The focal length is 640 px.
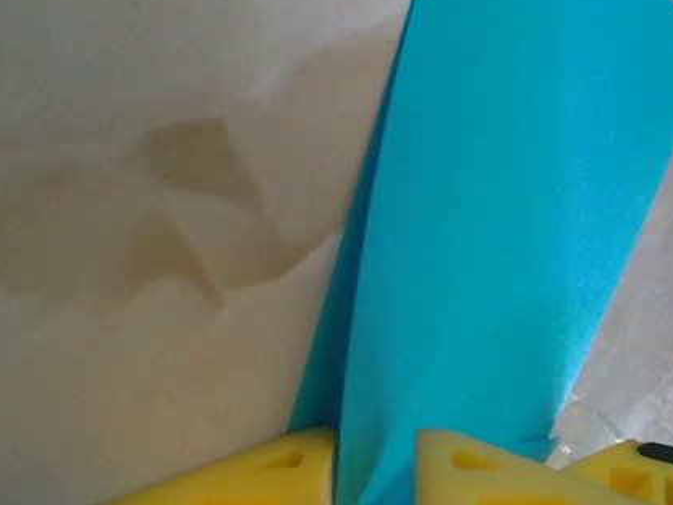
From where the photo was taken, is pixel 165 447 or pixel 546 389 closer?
pixel 165 447

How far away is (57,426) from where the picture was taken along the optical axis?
0.062 metres

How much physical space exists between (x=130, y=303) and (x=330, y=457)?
0.113ft

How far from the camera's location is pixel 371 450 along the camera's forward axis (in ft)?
0.324

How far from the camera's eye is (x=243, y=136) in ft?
0.209

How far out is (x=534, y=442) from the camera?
6.32 inches

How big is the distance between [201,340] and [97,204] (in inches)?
0.82

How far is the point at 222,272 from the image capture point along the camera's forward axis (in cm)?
6.9

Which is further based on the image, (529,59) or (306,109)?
(529,59)

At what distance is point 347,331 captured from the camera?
0.289 ft

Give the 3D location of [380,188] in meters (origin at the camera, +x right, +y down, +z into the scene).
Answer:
(0.006, -0.008, 0.081)

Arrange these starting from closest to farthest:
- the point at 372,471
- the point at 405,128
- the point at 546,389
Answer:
the point at 405,128, the point at 372,471, the point at 546,389

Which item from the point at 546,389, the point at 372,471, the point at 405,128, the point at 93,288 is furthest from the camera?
the point at 546,389

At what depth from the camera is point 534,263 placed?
0.119 meters

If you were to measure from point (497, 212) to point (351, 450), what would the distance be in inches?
1.72

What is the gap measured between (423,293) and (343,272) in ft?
0.062

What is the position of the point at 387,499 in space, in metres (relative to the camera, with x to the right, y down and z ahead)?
(0.008, 0.040, 0.104)

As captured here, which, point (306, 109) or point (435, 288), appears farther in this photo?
point (435, 288)

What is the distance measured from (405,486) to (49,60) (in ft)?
0.287

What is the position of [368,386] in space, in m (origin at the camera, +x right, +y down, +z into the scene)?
(0.005, 0.020, 0.094)

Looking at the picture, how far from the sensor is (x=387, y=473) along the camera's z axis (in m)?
0.103

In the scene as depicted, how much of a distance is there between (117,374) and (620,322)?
154mm

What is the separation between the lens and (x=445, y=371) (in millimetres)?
111
